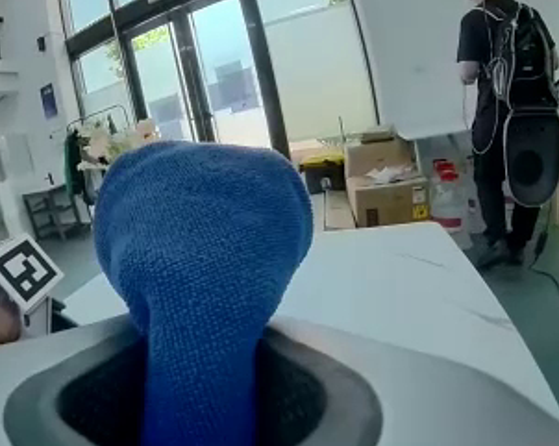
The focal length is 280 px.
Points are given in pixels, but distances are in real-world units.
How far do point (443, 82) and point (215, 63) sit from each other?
2138 millimetres

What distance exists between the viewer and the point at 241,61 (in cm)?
251.5

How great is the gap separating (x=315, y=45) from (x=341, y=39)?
0.249 metres

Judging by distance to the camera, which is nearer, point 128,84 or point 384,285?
point 384,285

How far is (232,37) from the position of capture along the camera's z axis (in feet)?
7.985

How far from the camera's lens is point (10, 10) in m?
2.073

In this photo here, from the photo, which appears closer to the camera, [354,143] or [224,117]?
[354,143]

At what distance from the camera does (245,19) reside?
233.3cm

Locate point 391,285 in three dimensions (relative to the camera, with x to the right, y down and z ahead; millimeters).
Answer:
(166, 94, 427)

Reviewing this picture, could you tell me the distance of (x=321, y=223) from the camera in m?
1.926

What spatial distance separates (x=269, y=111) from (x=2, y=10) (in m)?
4.498

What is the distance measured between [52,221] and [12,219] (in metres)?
0.637

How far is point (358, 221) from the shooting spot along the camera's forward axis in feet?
6.157

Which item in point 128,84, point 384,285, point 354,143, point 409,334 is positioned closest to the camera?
point 409,334

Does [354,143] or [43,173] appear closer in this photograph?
[354,143]

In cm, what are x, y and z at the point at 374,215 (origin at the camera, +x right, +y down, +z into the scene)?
(61.1, -3.8, 184.5)

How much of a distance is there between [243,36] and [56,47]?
252.2 cm

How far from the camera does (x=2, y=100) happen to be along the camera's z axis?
267.7 cm

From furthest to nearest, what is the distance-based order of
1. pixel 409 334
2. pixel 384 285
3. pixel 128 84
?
pixel 128 84, pixel 384 285, pixel 409 334

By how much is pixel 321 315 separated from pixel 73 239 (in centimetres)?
384.9

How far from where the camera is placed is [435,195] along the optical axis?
173.2 cm

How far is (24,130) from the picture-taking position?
282.0cm

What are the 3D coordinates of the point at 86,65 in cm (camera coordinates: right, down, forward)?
(-244.9, -202.8, 266.6)
